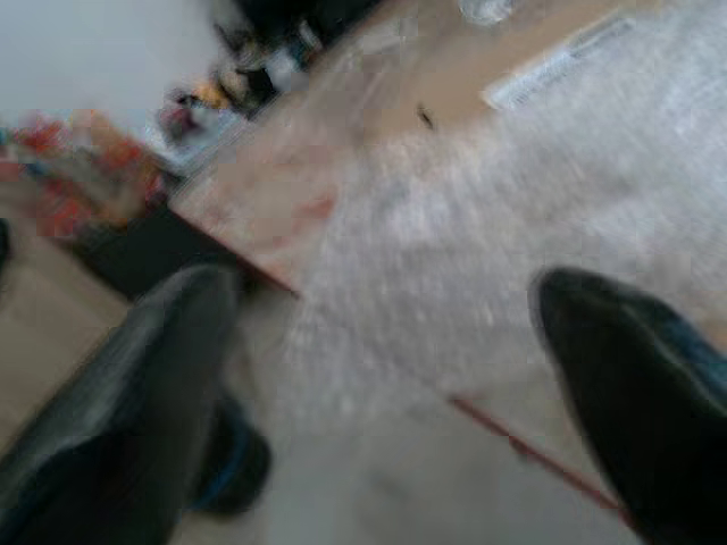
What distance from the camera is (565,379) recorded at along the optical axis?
0.091 m

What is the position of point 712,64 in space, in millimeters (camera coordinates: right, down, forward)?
(146, -85, 191)

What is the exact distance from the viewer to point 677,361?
63 mm

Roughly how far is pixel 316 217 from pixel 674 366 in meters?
0.305

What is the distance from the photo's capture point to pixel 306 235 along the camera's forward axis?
34.1cm

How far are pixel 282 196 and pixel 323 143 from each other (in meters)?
0.080

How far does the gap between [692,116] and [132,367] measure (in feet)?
0.683

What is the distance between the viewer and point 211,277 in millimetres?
90

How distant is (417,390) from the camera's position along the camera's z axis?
0.607 feet

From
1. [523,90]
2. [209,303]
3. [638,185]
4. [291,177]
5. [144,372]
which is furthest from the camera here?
[291,177]

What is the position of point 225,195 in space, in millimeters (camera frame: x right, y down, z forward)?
(-155, -82, 526)

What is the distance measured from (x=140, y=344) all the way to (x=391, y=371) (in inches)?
5.49

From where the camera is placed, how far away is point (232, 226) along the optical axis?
44.6 centimetres

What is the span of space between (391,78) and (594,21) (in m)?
0.216

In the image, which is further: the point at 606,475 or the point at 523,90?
the point at 523,90

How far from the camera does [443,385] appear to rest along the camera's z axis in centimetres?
18.1

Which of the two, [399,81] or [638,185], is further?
[399,81]

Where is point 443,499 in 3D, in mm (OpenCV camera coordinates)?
(155, 433, 863)

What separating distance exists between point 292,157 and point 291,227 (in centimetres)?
15.0

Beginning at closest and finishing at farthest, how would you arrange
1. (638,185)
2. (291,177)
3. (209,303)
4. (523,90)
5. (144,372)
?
(144,372) → (209,303) → (638,185) → (523,90) → (291,177)

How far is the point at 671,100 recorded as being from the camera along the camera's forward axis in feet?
0.620

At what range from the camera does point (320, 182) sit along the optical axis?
1.319 ft

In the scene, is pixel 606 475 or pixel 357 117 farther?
pixel 357 117
